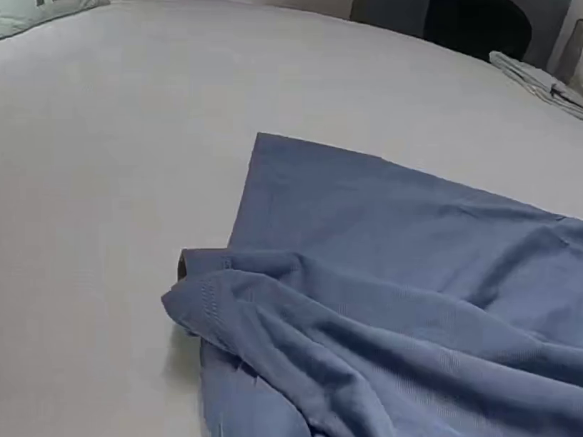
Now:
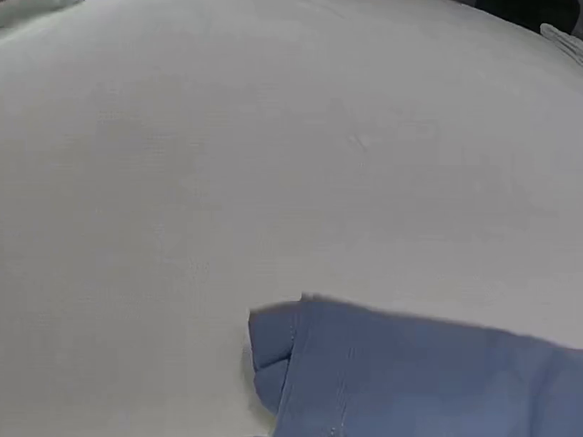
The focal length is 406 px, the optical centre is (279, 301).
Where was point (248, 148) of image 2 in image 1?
[60, 288]
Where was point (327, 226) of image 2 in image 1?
[127, 424]
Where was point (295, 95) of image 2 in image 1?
[149, 188]
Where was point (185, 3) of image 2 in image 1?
[83, 55]
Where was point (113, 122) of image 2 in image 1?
out of view
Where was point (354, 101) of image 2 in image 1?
[225, 189]
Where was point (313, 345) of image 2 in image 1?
out of view
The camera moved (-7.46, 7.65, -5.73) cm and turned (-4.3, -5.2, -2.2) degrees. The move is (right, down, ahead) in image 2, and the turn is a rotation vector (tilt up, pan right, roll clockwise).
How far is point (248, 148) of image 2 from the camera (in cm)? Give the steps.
Same point in image 1: (60, 288)
Lens distortion: too large to triangulate
Depth by eye ≈ 25.8 cm
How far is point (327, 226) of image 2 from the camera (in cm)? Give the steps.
Same point in image 1: (127, 424)
Lens distortion: too large to triangulate
Depth by eye ≈ 21.7 cm
